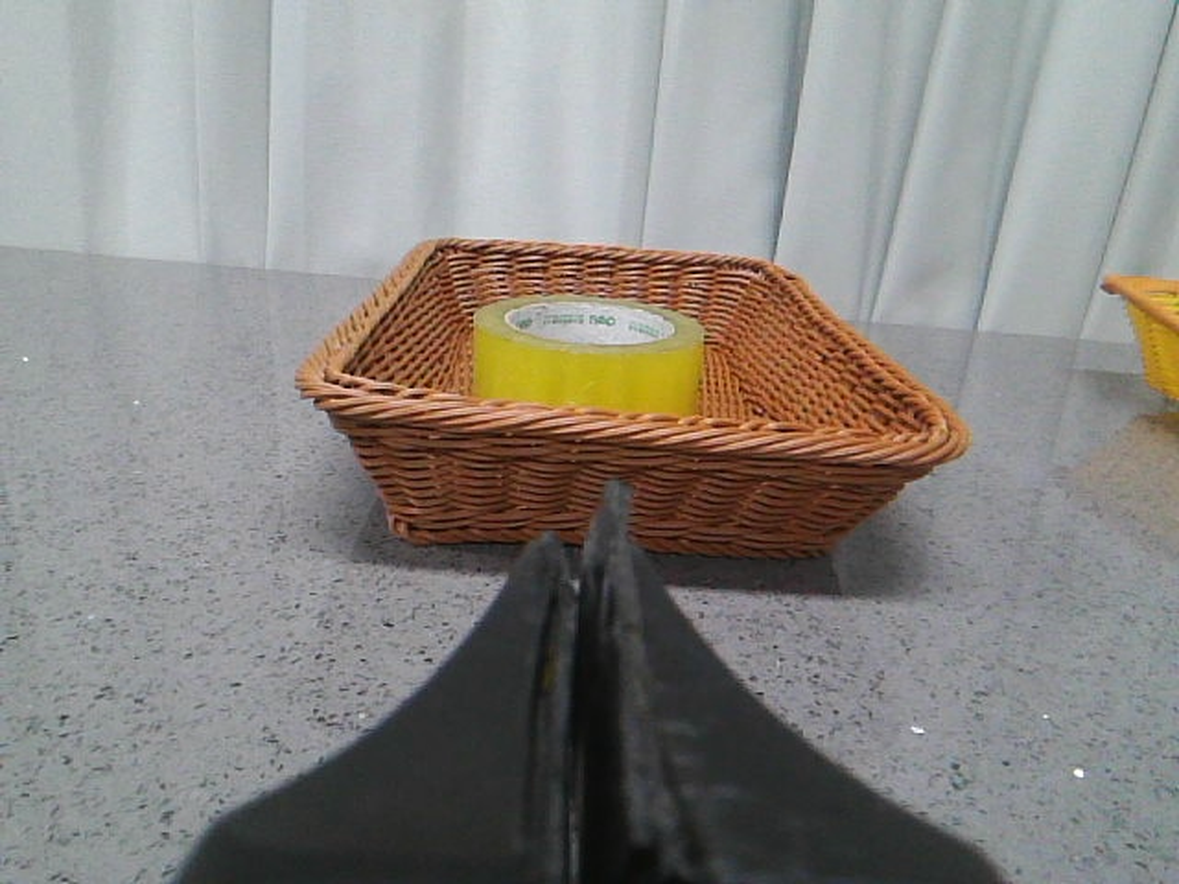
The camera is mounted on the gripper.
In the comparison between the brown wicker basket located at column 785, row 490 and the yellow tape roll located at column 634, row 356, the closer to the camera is the brown wicker basket.
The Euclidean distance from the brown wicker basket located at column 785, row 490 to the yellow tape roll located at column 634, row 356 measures 0.097 m.
